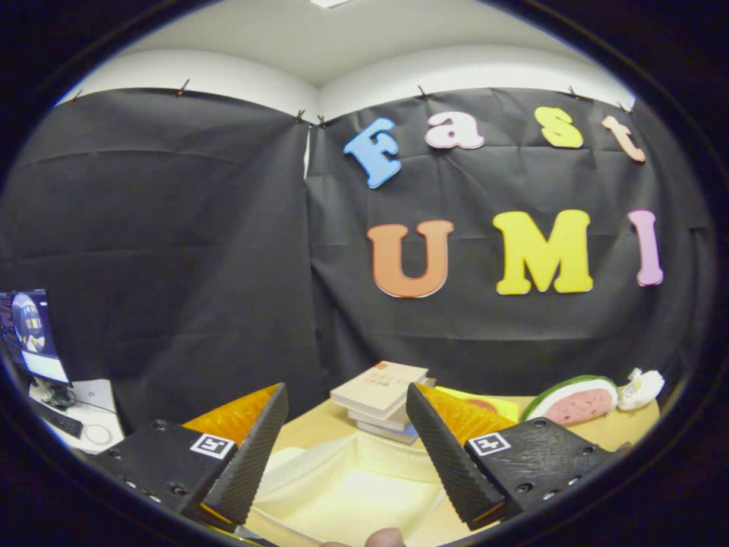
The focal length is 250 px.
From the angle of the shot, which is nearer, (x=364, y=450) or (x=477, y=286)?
(x=364, y=450)

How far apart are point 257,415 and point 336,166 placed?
117.2 cm

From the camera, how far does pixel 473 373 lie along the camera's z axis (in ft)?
2.46

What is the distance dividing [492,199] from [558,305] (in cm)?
47.4

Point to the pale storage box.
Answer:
[346, 494]

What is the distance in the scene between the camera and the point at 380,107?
36.04 inches

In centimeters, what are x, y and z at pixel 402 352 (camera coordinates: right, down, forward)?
(15.1, 35.0, 89.3)

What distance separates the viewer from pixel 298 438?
45.3 cm

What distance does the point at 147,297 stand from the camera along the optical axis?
0.58m

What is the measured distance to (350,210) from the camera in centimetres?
102.9

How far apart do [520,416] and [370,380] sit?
0.45m

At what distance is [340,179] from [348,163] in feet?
0.33

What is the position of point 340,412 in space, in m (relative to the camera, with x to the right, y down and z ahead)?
(-0.063, 0.453, 0.585)

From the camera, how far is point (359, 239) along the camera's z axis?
1013 mm

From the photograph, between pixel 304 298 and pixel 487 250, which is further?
pixel 304 298

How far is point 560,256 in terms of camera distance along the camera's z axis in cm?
61.1

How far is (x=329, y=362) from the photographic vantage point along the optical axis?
3.510 feet

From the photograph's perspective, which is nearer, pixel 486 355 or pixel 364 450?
pixel 364 450
